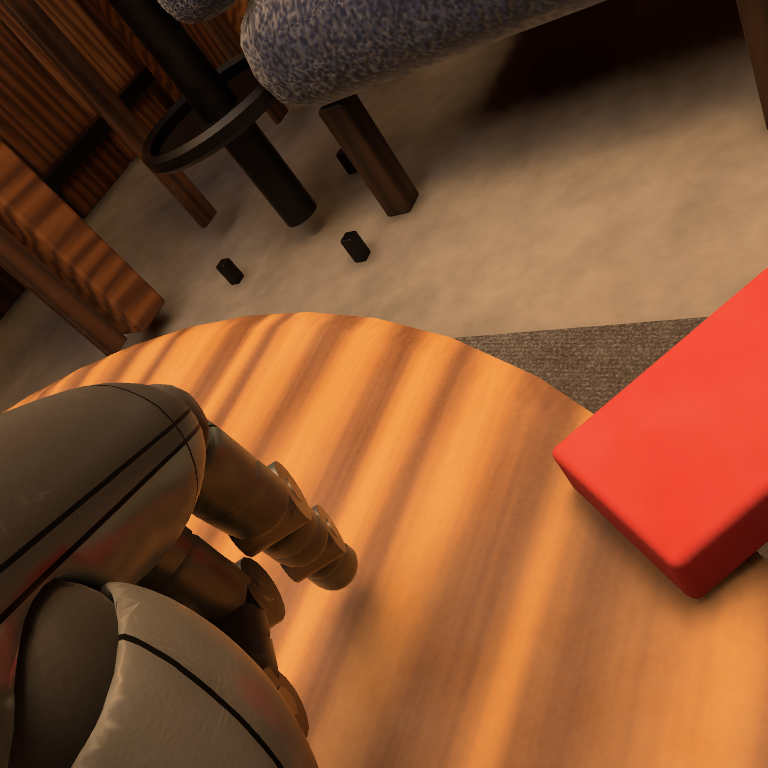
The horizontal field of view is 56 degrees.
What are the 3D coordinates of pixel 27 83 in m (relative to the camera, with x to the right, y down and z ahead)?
(-1.255, -1.058, 2.562)

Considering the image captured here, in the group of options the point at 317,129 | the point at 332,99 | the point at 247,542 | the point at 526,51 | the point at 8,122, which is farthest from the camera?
the point at 8,122

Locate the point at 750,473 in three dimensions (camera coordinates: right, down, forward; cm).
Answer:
(9.2, 2.2, 18.3)

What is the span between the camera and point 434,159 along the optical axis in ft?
5.070

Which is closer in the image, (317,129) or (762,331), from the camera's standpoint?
(762,331)

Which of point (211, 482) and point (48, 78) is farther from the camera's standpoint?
point (48, 78)

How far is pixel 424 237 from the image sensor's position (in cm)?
136.9

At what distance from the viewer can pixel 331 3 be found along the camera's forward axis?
1079mm

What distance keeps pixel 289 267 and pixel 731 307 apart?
1.422 meters

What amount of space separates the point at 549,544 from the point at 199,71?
1.328 meters

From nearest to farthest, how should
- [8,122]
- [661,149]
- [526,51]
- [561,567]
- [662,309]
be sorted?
[561,567] < [662,309] < [661,149] < [526,51] < [8,122]

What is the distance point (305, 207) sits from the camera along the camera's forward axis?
1.534 m

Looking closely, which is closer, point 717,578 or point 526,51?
point 717,578

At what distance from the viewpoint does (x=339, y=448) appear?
30.8 cm

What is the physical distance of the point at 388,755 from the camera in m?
0.210

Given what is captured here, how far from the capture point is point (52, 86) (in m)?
2.632

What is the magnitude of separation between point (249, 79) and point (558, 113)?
61.0 cm

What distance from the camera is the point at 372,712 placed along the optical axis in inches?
8.73

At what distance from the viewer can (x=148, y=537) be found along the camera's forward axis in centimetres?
10.7

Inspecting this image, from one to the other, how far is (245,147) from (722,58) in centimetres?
87.0

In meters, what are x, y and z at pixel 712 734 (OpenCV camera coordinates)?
(0.077, 0.082, 0.171)

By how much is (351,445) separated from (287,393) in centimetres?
6.4

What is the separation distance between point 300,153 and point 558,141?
868 millimetres
